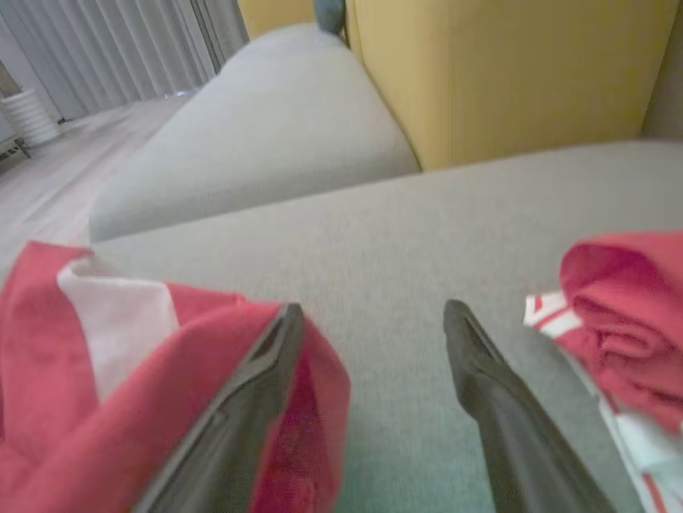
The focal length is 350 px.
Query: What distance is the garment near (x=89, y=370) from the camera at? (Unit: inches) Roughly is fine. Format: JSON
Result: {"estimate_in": 6}
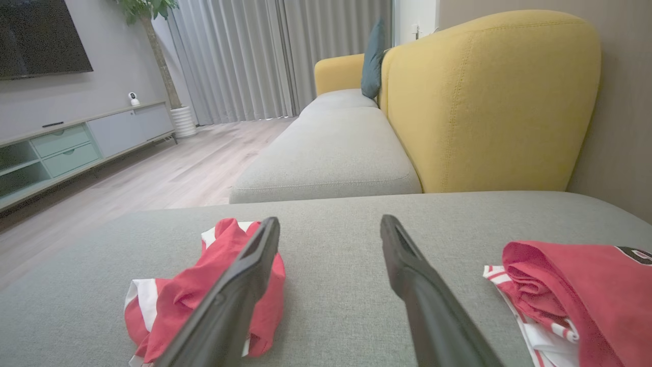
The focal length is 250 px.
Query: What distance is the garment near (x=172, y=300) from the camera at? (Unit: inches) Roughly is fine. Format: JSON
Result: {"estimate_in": 9}
